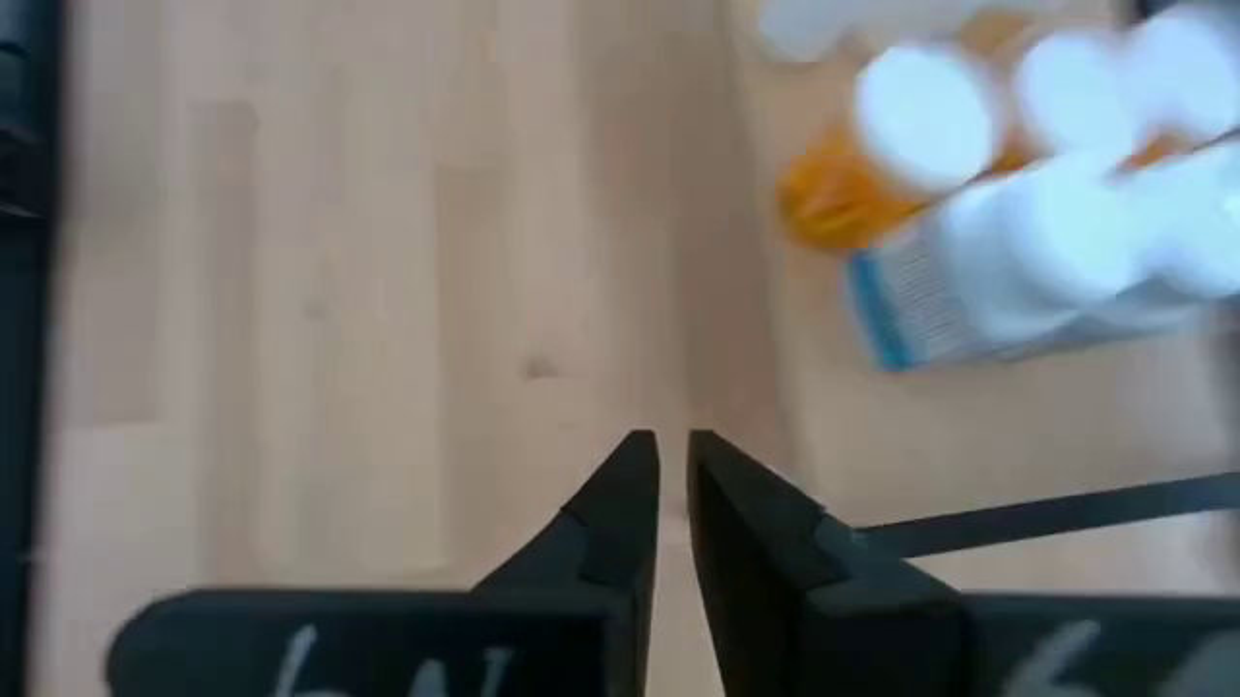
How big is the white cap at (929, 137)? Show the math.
Actual size ≈ 4.6 cm
Edges: (929, 45), (929, 192)
Size in pixels = 192 − 45 = 147 px
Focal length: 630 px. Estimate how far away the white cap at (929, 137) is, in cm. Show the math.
Distance from the camera = focal length × actual size / size in pixels = 630 × 4.6 / 147 = 19.7 cm
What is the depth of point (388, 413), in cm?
34.0
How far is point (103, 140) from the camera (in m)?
0.337
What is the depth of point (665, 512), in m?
0.360
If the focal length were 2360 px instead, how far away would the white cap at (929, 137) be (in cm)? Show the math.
Distance from the camera = focal length × actual size / size in pixels = 2360 × 4.6 / 147 = 73.9 cm
